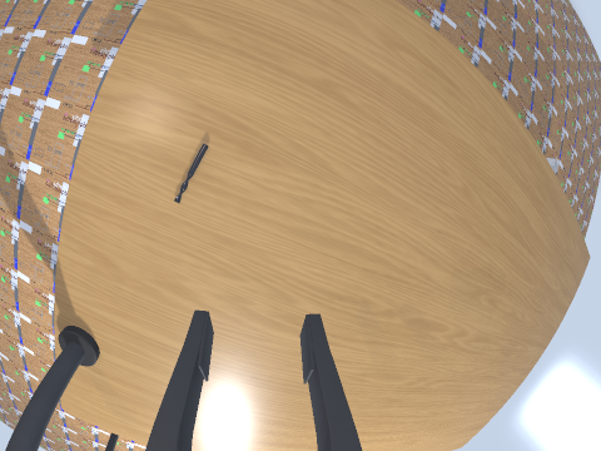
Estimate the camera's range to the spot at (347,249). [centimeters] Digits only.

40.6

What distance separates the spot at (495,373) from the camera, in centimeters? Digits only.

67.5

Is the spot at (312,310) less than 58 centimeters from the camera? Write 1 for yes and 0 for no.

1

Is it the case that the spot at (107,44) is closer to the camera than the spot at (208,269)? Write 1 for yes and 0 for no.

0

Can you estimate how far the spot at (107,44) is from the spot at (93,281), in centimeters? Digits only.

133.3

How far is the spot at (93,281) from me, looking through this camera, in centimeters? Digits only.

33.1

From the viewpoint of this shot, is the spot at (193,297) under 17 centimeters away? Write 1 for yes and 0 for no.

0

